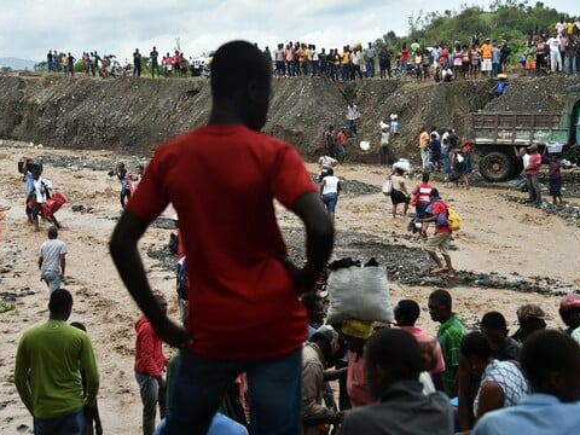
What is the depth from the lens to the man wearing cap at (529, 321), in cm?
547.3
